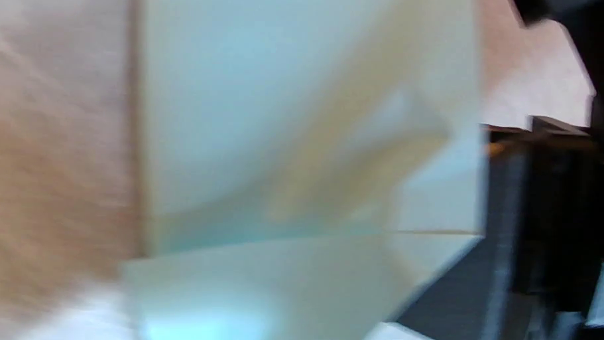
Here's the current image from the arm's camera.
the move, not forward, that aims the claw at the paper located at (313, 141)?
right: 0.014m, up: 0.007m

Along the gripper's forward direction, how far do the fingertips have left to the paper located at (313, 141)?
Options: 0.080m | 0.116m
0.080m

